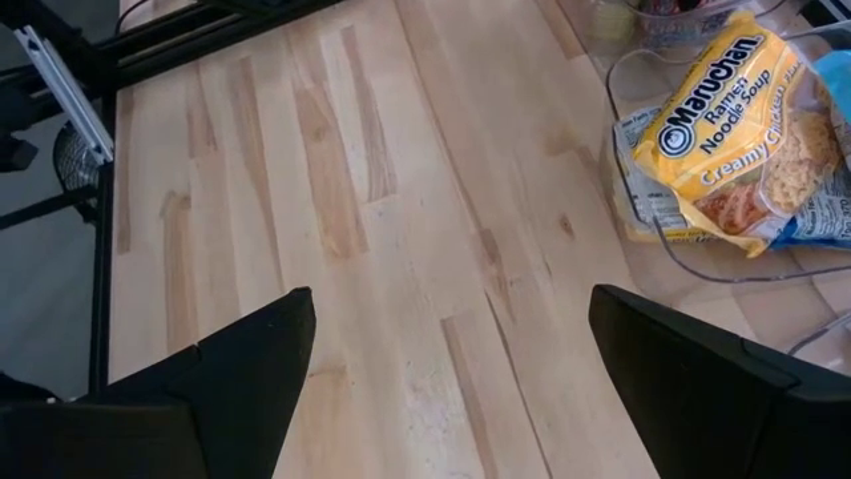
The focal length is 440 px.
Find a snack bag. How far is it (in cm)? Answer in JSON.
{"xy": [737, 147], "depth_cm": 26.7}
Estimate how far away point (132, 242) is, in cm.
45.7
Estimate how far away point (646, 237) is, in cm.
33.0
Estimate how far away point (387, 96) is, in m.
0.459
